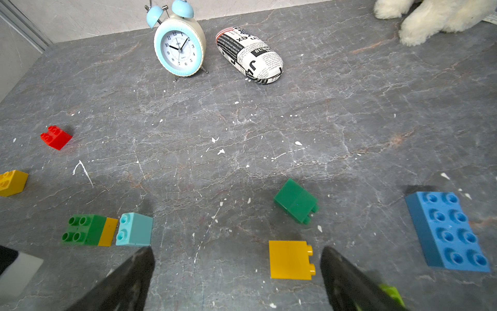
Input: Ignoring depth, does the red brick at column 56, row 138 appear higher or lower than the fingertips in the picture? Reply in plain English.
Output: The red brick at column 56, row 138 is higher in the picture.
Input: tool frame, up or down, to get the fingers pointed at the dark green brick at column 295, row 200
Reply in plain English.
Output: To aim directly at the dark green brick at column 295, row 200, the end effector must shift, in its own frame, down.
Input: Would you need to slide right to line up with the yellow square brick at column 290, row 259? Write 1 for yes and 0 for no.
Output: 1
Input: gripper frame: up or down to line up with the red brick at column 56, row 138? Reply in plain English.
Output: For pointing at the red brick at column 56, row 138, the required vertical shift in gripper coordinates is down.
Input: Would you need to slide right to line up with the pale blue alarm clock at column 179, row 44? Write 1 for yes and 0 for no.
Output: 0
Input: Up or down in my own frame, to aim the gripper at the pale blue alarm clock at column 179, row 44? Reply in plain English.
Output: To aim directly at the pale blue alarm clock at column 179, row 44, the end effector must shift, in its own frame, up.
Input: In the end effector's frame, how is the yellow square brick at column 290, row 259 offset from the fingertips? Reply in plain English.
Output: In the gripper frame, the offset from the fingertips to the yellow square brick at column 290, row 259 is 2.0 inches to the right, 3.0 inches down and 2.0 inches forward.
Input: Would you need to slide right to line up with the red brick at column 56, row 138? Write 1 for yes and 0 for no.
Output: 0
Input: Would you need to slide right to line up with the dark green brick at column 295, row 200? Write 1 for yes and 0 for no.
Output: 1
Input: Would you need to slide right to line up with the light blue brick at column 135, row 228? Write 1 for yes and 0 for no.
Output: 0
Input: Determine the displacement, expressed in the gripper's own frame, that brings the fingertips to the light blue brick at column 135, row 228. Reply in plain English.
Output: The fingertips will meet the light blue brick at column 135, row 228 after a gripper-frame move of 4.7 inches to the left, 2.8 inches down and 3.1 inches forward.
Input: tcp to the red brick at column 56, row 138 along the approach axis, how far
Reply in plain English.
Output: Only counting the approach direction, the red brick at column 56, row 138 is forward of the fingertip plane by 8.8 inches.
